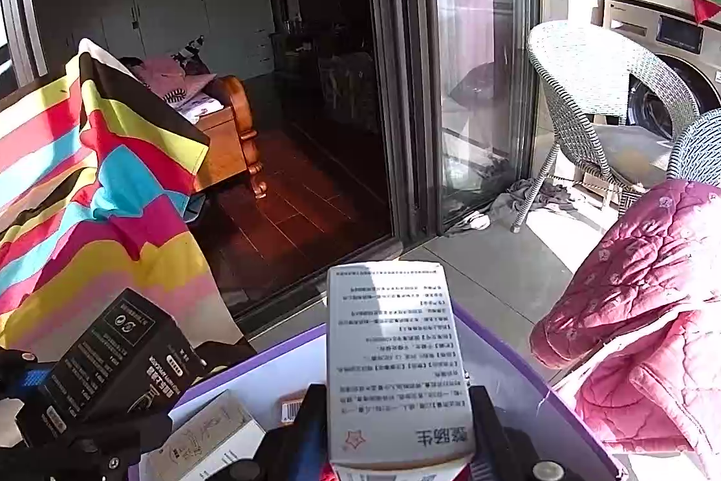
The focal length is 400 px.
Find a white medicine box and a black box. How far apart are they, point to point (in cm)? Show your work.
White medicine box: at (396, 366), depth: about 11.0 cm
Black box: at (114, 366), depth: about 12.0 cm
Gap in the image plane: about 10.6 cm
Depth gap = 12.0 - 11.0 = 1.0 cm
Straight-line distance = sqrt(gap in the image plane^2 + depth gap^2) = sqrt(10.6^2 + 1.0^2) = 10.6 cm
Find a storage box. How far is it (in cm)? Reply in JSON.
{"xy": [535, 373], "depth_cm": 28.1}
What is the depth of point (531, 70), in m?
1.218
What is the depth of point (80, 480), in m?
0.083
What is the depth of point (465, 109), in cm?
128.8
